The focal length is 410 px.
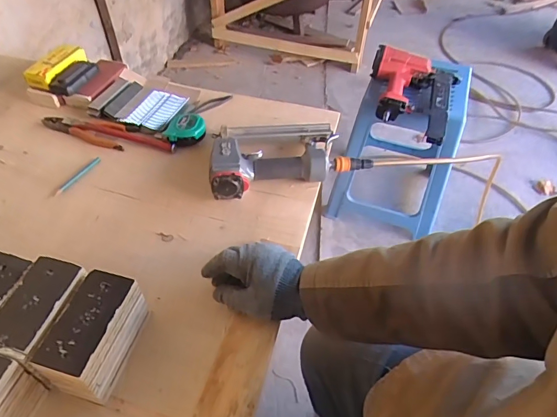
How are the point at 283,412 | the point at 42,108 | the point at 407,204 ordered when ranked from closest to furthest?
1. the point at 42,108
2. the point at 283,412
3. the point at 407,204

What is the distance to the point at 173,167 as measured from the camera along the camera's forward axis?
2.337 ft

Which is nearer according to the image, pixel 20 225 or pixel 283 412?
pixel 20 225

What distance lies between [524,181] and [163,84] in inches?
55.03

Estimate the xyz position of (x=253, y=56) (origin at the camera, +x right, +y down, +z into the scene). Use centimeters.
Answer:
(-11.5, -69.8, 188.1)

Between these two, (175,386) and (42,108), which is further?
(42,108)

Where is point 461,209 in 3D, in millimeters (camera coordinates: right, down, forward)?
(640, 2, 1468)

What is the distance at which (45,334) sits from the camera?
42.6cm

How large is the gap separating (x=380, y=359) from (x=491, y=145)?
1.443 m

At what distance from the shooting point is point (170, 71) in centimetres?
177.7

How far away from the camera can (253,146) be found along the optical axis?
76.3cm

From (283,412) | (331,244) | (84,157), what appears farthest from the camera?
(331,244)

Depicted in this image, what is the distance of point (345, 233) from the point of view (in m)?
1.372

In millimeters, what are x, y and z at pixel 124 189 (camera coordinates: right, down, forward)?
(-259, -32, 679)

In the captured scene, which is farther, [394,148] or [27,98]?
[394,148]

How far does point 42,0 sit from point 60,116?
25.42 inches

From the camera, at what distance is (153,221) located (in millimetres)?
640

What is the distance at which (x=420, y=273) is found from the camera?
422 millimetres

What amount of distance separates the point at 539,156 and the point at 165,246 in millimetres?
1666

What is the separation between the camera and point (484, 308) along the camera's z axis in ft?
1.262

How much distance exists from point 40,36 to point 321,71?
117.0 cm

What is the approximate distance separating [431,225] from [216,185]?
0.996m

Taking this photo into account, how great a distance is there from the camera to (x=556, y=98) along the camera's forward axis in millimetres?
2076
